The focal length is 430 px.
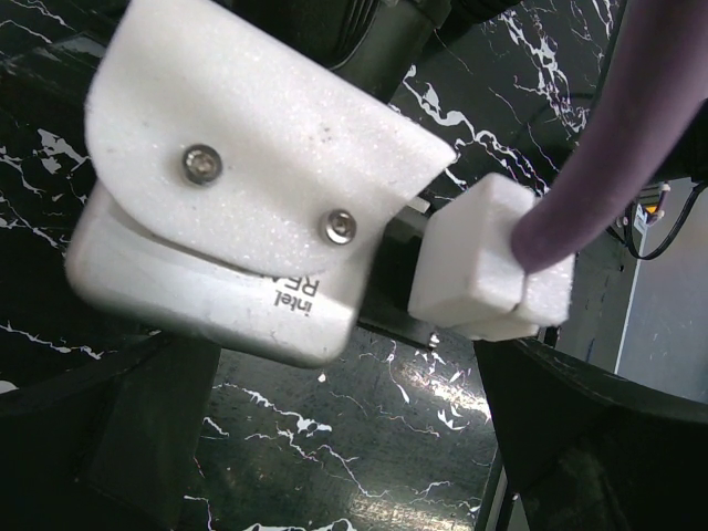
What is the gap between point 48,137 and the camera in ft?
0.668

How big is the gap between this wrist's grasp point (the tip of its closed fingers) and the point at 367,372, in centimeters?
16.4

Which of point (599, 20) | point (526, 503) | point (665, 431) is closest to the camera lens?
point (665, 431)

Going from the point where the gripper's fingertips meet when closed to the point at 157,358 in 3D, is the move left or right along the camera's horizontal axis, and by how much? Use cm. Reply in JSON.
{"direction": "left", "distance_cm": 4.4}

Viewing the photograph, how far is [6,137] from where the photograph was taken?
19.5cm

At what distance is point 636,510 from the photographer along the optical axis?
0.068 meters

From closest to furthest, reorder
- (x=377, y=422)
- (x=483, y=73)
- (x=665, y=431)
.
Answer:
1. (x=665, y=431)
2. (x=377, y=422)
3. (x=483, y=73)

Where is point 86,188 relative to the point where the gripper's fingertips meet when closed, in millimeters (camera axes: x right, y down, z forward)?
(-132, -60, 63)

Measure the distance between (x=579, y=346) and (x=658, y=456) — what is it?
44.0 centimetres

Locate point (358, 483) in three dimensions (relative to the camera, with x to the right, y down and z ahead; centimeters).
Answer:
(0.2, 14.9, 29.7)

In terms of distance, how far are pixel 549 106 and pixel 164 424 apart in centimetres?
46.5

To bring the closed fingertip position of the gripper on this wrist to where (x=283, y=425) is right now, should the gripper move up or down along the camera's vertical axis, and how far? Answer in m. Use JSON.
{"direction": "down", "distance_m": 0.078}

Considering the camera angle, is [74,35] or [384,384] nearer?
[74,35]

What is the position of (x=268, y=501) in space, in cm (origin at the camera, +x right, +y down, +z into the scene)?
(-5.3, 14.1, 26.0)

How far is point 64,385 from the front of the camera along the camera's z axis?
81 millimetres

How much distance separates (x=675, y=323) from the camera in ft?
1.945

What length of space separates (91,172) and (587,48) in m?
0.525

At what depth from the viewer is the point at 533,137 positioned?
0.423 m

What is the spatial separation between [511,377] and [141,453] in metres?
0.092

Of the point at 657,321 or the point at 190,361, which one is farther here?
the point at 657,321

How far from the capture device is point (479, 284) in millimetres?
70

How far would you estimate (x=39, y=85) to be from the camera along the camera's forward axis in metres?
0.093

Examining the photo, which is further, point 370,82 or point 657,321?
point 657,321

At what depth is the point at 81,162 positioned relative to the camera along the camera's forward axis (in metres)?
0.211

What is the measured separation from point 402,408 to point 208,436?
14.2 cm

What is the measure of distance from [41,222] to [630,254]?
57.4cm

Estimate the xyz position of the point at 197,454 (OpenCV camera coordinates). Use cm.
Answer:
(-8.8, 10.3, 23.8)
